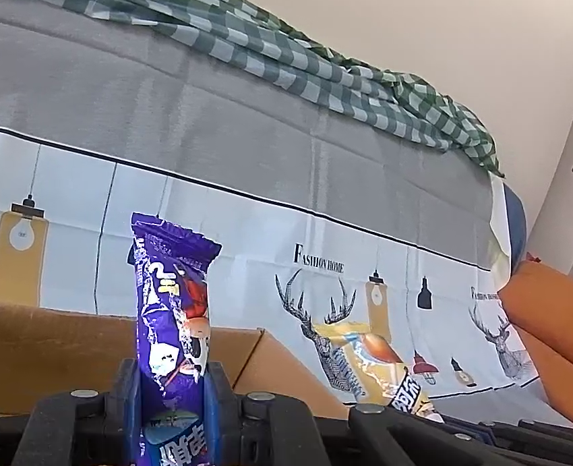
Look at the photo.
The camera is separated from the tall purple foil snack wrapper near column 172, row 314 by 145 mm.
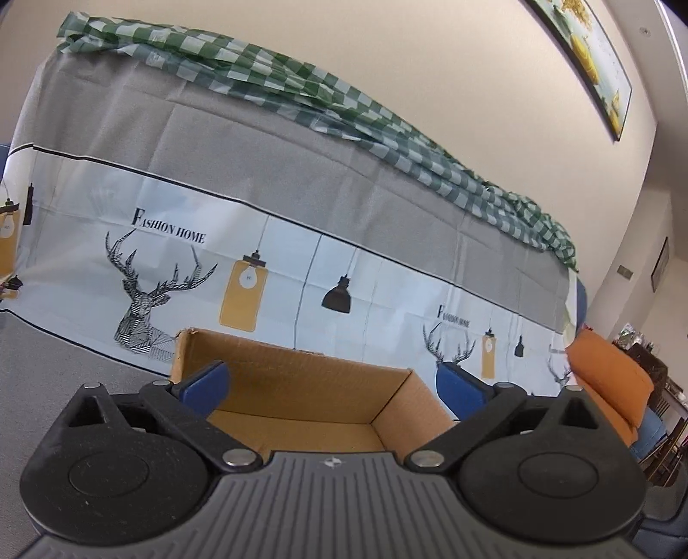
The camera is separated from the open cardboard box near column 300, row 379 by 334 mm.
